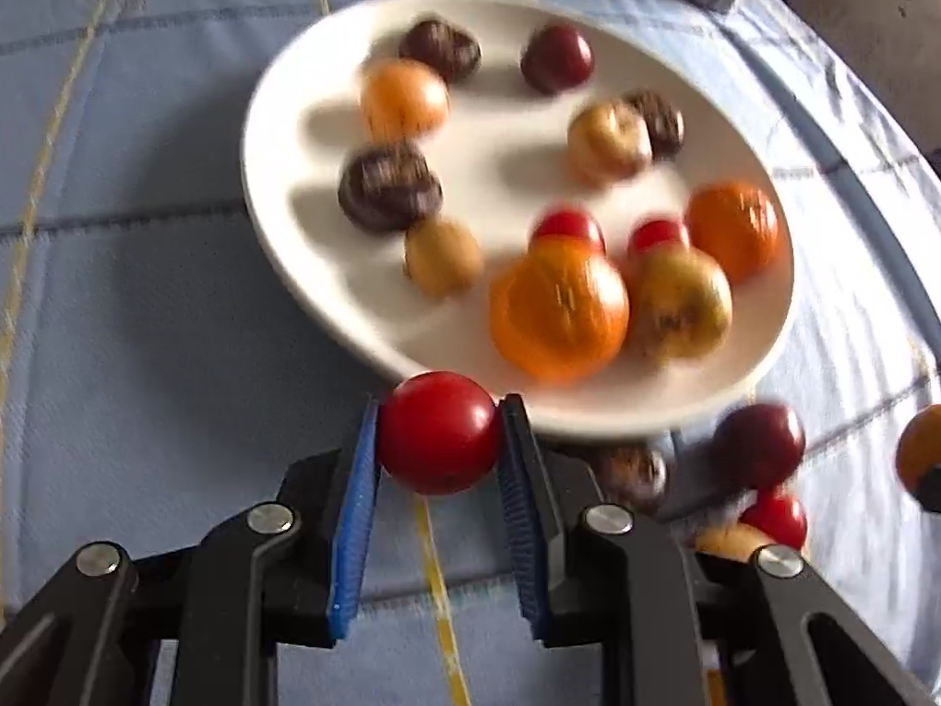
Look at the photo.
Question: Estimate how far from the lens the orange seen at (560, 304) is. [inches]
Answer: 6.8 in

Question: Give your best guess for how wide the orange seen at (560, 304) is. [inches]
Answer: 1.8 in

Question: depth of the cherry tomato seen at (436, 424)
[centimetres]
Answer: 11.2 cm

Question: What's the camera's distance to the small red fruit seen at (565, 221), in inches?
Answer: 8.3 in

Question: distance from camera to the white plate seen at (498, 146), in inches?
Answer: 10.6 in

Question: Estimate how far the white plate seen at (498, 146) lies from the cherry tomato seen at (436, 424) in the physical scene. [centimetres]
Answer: 18.6 cm

